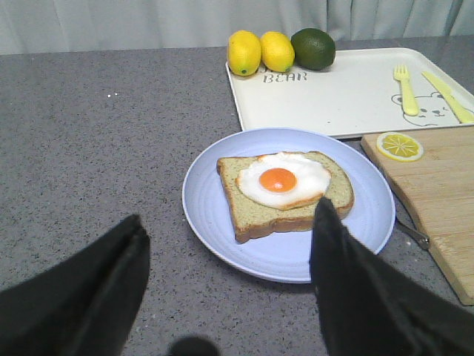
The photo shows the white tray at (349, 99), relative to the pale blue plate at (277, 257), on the right.
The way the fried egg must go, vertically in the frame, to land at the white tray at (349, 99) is up.
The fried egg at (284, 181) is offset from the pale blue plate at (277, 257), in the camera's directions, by 1.2 cm to the right, 7.4 cm up and 3.7 cm forward.
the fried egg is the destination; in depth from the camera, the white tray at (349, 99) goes closer
